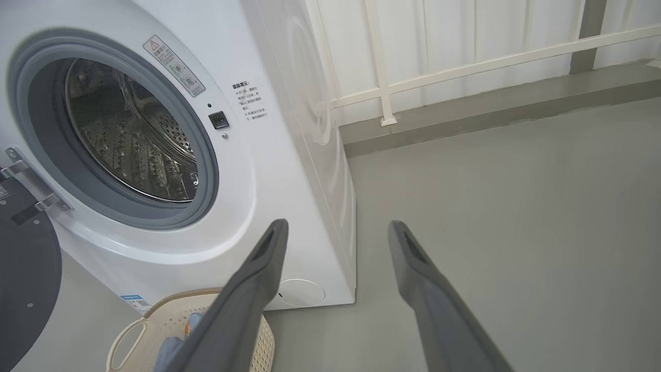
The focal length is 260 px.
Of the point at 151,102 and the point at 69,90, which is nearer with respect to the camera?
the point at 69,90

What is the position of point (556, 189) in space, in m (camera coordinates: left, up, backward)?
(-0.589, -0.013, -0.647)

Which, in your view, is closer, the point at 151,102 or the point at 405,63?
the point at 151,102

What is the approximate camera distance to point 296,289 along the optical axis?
0.51 m

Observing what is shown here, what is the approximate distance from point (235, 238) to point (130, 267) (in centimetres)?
27.2

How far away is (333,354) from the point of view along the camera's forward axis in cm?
48.0

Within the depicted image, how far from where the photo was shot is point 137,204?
1.628ft

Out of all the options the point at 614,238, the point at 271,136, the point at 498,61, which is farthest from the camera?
the point at 498,61

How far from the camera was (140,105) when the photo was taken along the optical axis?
2.153 ft

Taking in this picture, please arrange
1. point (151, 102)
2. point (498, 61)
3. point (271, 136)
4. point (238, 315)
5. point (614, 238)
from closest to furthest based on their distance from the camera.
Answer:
point (238, 315), point (271, 136), point (614, 238), point (151, 102), point (498, 61)

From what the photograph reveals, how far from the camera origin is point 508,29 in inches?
36.89

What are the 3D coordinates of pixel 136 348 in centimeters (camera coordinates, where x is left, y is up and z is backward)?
(38.2, -32.2, -48.1)

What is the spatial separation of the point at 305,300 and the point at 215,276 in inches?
7.48

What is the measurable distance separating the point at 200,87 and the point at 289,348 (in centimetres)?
50.3

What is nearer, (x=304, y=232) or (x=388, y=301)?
(x=304, y=232)

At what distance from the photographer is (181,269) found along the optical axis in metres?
0.51

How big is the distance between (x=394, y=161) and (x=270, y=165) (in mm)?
741

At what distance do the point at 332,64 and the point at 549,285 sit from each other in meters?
1.00

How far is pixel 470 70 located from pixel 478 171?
1.558 feet

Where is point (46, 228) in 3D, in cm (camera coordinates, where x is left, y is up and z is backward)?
(51.1, -7.9, -43.1)

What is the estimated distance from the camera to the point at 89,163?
0.47 meters

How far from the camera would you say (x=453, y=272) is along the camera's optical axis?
545 millimetres

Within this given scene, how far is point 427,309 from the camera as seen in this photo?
69 mm
